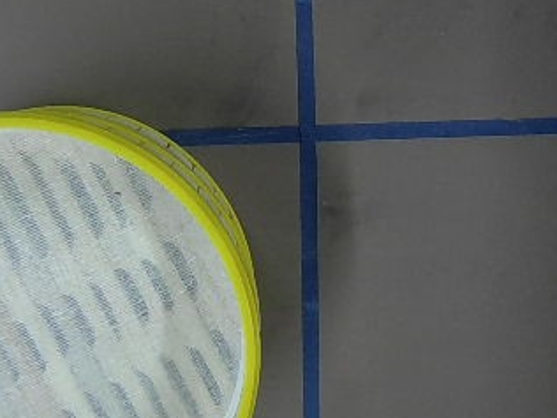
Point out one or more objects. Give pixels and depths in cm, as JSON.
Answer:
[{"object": "steamer", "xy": [20, 344], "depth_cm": 41.0}]

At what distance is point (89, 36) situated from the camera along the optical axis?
0.46 metres

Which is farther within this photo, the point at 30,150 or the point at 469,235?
the point at 469,235

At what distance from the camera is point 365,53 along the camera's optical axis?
47.8cm

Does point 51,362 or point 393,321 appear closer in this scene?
point 51,362

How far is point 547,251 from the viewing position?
1.654 feet

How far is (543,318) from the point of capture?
510mm

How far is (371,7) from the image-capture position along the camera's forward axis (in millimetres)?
474

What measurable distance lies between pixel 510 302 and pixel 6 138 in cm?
31.1

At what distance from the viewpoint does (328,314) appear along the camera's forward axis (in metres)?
0.50

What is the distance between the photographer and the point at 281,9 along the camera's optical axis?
470mm

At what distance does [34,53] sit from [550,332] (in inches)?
13.82

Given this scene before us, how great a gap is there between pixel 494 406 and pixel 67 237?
0.932ft

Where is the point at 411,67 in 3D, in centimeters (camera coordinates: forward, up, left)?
(48.1, 8.3, -7.8)

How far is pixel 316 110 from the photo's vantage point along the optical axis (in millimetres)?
480

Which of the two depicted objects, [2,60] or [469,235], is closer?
[2,60]

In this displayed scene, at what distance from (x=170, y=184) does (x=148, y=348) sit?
9.7 cm

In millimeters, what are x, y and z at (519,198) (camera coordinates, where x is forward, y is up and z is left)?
(498, 7, -144)
